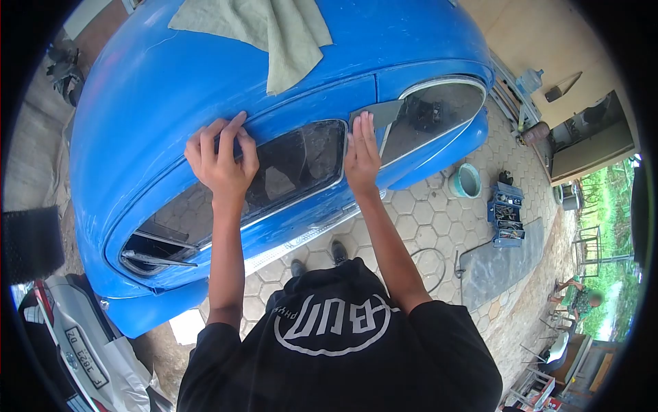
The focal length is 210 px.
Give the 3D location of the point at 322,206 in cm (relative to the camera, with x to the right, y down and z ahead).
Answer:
(-1.4, -2.5, 66.9)

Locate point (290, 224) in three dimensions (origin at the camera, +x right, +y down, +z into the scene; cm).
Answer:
(-11.7, 3.1, 66.2)

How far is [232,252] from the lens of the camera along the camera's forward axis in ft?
1.05

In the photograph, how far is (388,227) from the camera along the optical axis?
1.364 feet

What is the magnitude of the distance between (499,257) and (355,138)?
2.20 meters

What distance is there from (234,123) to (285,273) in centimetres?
134.1

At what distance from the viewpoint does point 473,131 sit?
946 mm

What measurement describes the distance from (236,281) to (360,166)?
0.30 meters

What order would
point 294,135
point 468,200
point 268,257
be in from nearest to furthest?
point 294,135
point 268,257
point 468,200

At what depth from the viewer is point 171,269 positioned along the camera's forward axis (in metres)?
0.57

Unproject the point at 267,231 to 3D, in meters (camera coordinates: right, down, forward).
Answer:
(-0.188, 0.052, 0.641)

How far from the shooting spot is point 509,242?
1.54m

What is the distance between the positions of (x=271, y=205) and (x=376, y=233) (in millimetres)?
308

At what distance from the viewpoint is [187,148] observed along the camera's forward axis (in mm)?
208

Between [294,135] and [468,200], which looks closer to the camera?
[294,135]

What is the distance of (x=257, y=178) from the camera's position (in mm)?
423

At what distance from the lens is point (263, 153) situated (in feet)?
1.18

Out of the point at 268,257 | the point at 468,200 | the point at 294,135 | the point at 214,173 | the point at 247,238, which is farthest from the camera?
the point at 468,200

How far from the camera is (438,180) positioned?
164.4 centimetres

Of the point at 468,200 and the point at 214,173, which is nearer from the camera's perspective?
the point at 214,173

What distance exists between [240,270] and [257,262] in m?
0.92

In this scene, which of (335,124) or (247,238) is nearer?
(335,124)

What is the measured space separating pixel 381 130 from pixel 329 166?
18.1 centimetres
